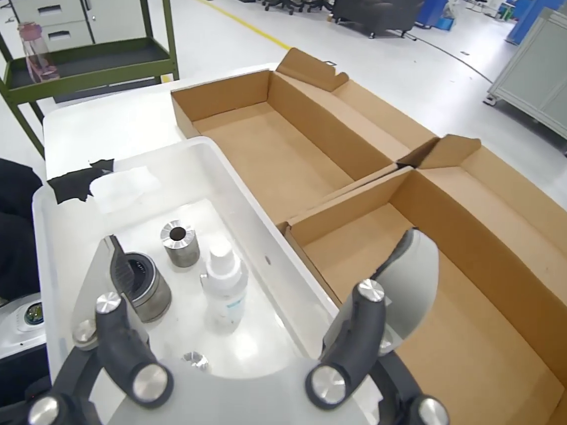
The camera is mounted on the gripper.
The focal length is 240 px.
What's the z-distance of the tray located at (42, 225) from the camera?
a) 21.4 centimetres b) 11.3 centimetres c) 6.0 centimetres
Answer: a)
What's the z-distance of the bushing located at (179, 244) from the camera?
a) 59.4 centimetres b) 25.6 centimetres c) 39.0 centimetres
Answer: b)
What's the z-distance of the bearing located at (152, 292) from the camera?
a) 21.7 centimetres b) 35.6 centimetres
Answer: a)
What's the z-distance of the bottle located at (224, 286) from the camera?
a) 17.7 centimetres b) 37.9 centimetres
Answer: a)
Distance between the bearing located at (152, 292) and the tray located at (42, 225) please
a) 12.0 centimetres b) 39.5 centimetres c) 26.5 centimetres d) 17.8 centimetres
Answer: a)
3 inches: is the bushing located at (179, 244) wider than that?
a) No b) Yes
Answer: a)
